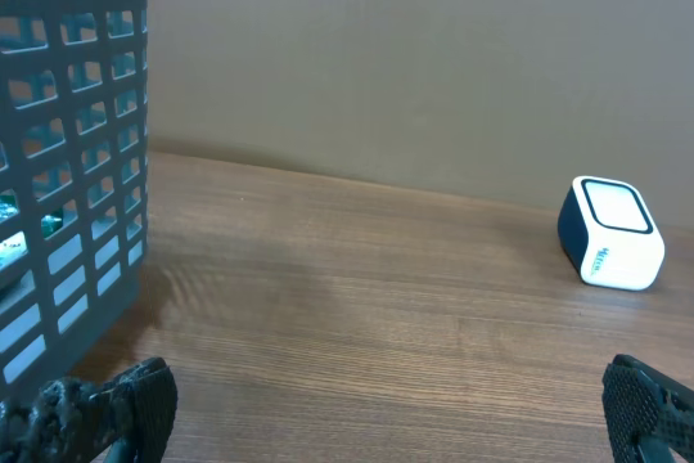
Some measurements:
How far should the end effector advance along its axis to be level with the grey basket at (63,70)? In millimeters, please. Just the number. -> 151
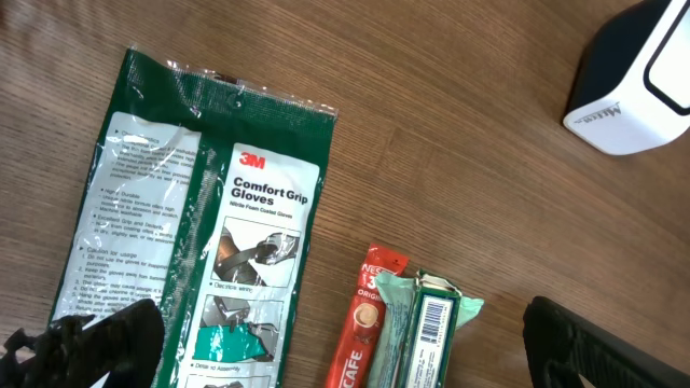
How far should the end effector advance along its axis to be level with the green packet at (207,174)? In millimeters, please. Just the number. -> 125
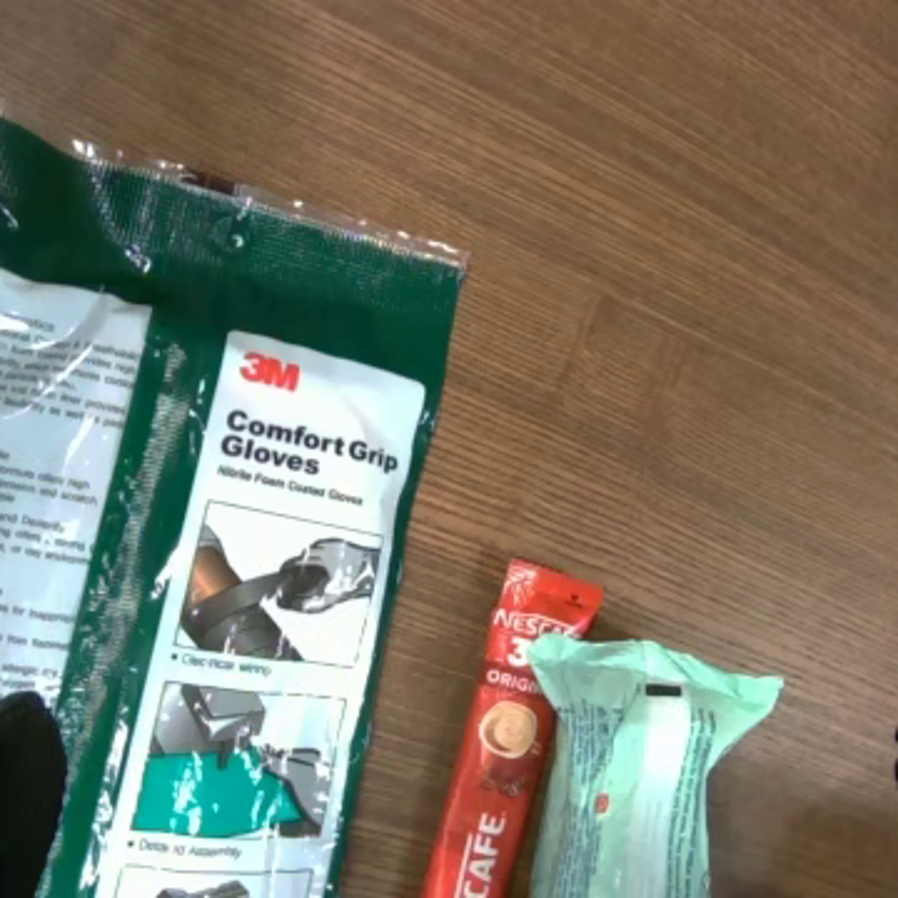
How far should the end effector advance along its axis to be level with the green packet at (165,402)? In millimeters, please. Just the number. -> 125
